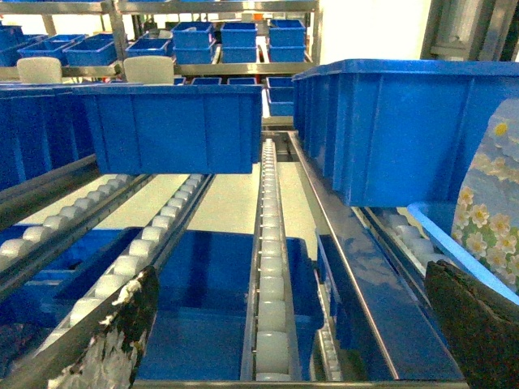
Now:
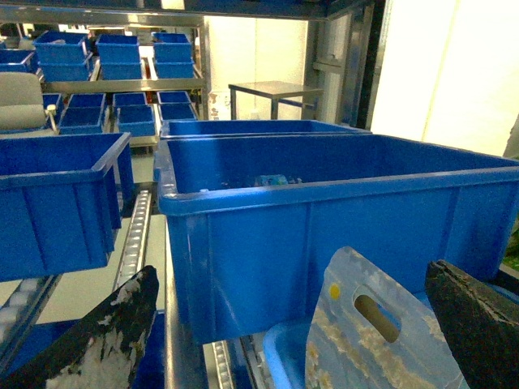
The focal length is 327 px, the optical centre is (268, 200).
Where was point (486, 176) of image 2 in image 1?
out of view
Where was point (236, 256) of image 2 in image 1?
[396, 122]
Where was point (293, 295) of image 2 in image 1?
[438, 172]
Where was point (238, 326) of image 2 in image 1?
[385, 193]
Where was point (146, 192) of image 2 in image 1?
[270, 140]
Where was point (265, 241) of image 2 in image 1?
[423, 111]
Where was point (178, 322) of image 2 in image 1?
[328, 192]
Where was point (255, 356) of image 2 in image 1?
[394, 228]
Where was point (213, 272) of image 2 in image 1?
[375, 134]
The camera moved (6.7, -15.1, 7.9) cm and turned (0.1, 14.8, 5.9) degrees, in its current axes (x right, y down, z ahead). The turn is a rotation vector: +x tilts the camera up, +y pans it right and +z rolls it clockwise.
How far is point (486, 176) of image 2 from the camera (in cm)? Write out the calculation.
Match in image 1: out of view, so can't triangulate
Depth by eye ≈ 38.2 cm
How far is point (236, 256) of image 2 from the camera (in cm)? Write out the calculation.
Match in image 1: (396, 122)
Lens distortion: small
With the camera's turn undone = (396, 122) rotated by (-0.1, -14.8, -5.9) degrees = (298, 119)
Disparity in y = 119 − 256 = -137 px
Pixels from centre = 119 − 200 = -81 px
Depth = (focal length × move down − pixels from centre × move ahead) ÷ disparity = (327 × (-15.1) − (-81) × 7.9) ÷ (-137) = (-4937.7 − (-639.9)) ÷ (-137) = -4297.8 ÷ (-137) = 31.4 cm
